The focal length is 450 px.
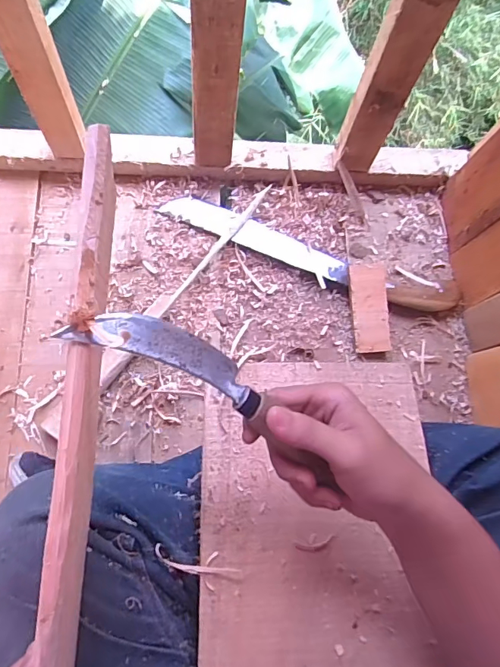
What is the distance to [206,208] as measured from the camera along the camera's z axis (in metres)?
0.646

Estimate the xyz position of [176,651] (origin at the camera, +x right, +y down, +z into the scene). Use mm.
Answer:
(-57, 241, 360)

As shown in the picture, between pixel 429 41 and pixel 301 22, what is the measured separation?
104.8cm

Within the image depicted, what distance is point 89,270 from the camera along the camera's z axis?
22.4 cm

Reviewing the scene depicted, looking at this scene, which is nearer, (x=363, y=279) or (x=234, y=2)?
(x=234, y=2)

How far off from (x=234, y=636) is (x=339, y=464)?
18.4 centimetres

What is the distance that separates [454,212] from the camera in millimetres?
650

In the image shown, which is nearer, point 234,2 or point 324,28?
point 234,2

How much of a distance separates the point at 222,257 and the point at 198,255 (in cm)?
3.5

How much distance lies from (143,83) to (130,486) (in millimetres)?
1133

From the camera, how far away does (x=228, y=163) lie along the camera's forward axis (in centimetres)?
62.2

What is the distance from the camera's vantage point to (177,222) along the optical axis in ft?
2.097

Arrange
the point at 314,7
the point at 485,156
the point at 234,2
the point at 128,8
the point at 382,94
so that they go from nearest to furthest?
the point at 234,2 → the point at 382,94 → the point at 485,156 → the point at 128,8 → the point at 314,7

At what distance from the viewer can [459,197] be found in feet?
2.097

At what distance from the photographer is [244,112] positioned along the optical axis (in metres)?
1.849

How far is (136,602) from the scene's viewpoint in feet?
1.141

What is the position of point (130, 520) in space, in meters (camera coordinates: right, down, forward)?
(-0.097, 0.149, 0.371)

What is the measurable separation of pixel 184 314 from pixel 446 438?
346mm

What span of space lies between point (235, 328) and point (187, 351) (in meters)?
0.353

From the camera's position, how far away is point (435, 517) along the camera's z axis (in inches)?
11.33

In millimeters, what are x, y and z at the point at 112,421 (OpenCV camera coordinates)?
(-176, 110, 576)

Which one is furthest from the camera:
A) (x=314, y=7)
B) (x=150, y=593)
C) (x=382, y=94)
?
(x=314, y=7)

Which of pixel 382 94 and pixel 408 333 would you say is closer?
pixel 382 94
